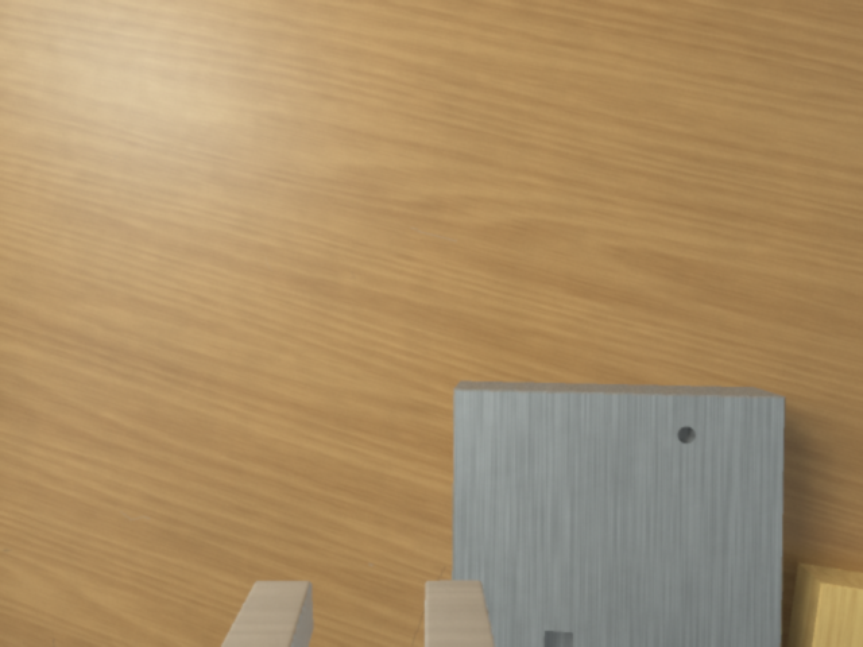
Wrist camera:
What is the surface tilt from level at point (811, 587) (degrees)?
90°
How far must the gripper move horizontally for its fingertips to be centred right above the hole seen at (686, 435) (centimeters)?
7.2 cm
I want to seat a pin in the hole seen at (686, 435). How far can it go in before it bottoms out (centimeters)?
0.6 cm
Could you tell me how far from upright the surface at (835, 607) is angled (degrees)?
90°
